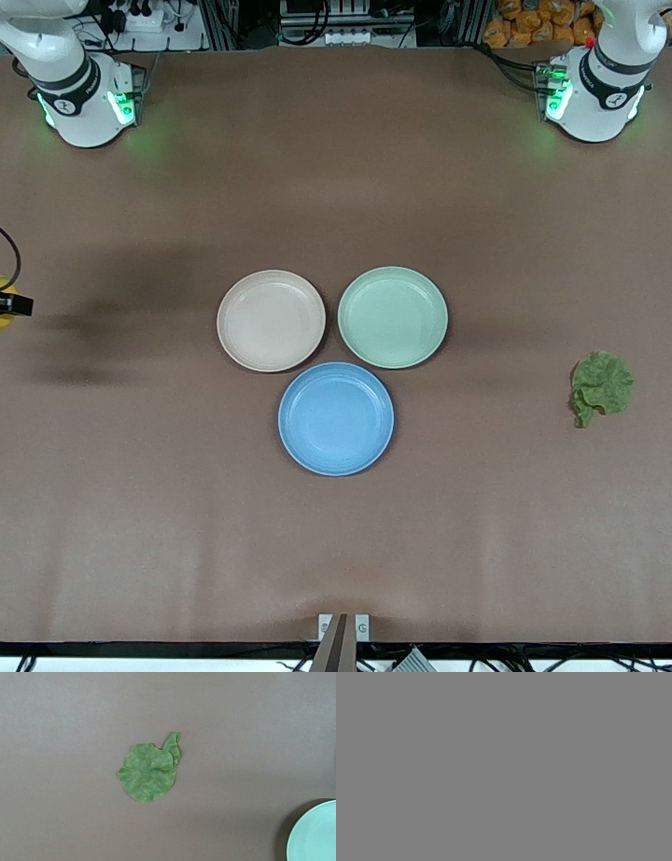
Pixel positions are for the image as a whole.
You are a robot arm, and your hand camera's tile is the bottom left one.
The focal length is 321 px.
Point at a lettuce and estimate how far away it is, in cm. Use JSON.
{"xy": [148, 772], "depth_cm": 61.7}
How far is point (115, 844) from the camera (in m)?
0.640
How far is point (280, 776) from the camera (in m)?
0.614
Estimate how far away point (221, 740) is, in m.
0.612
